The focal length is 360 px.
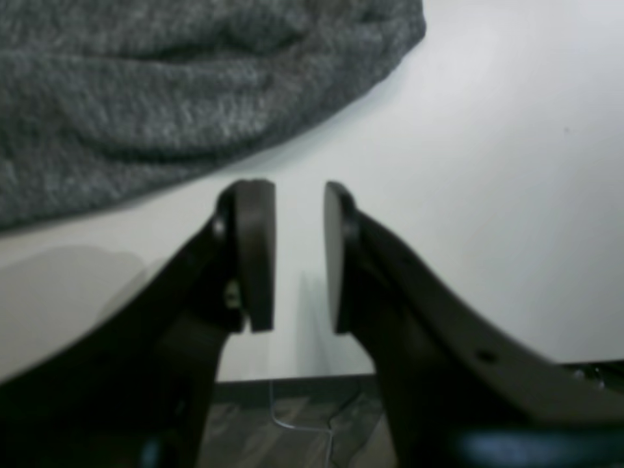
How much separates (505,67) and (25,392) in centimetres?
25.2

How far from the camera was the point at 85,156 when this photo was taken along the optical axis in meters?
0.132

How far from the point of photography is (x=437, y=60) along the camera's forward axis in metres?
0.191

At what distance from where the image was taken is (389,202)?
19.1cm

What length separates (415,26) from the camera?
166 millimetres

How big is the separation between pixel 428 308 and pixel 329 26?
123 millimetres

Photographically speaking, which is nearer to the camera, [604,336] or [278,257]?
[278,257]

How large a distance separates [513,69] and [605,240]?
154mm

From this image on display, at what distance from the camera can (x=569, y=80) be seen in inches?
9.17

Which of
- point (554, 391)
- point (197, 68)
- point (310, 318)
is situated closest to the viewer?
point (554, 391)

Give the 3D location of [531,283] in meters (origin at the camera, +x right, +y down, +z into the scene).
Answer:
(0.147, 0.033, 0.244)

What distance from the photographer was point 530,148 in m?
0.227

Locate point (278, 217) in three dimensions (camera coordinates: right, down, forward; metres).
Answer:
(-0.016, -0.008, 0.167)

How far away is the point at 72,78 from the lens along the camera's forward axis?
12.0cm

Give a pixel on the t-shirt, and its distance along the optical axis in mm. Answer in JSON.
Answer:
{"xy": [77, 97], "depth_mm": 121}

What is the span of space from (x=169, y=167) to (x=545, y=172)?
0.747 feet

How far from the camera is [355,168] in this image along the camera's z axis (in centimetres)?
18.0

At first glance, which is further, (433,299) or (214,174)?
(214,174)
